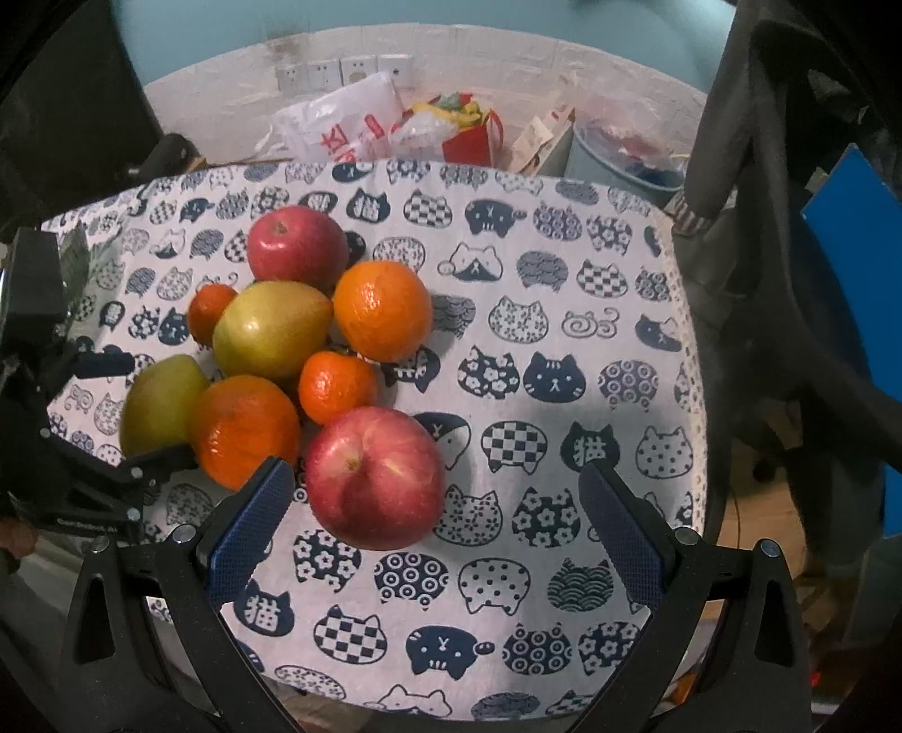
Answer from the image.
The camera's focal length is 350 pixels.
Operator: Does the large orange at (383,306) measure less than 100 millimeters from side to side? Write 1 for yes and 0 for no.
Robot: 1
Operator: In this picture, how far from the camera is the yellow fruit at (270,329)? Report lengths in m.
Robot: about 0.181 meters
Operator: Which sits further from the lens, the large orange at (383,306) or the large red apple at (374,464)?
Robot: the large orange
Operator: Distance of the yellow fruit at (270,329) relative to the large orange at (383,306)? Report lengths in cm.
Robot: about 6.6 centimeters
